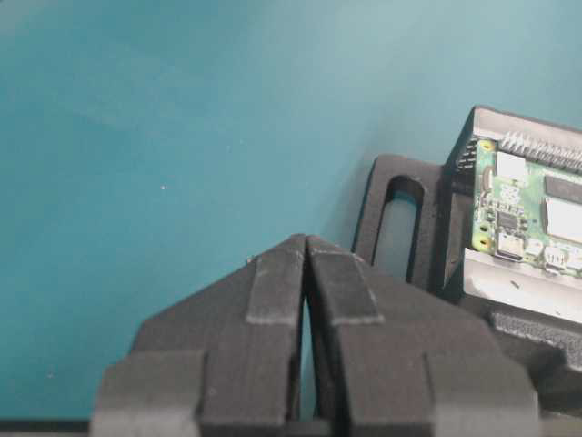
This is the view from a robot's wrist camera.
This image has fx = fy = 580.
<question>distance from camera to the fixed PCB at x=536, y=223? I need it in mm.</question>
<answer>196 millimeters</answer>
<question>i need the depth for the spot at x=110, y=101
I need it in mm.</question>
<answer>276 millimeters</answer>
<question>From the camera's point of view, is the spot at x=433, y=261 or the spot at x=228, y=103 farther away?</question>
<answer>The spot at x=228, y=103</answer>
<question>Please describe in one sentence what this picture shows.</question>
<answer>The picture shows dark gripper fingers above a teal surface, with a green circuit board held in a black and silver fixture at the right.</answer>
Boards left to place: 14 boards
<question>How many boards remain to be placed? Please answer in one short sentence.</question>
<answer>There are 14 boards left to place.</answer>
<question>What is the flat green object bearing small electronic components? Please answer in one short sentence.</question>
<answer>It is a circuit board.</answer>
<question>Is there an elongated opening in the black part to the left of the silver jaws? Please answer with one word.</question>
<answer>Yes</answer>
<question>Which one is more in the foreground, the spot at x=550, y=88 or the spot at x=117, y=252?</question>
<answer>The spot at x=117, y=252</answer>
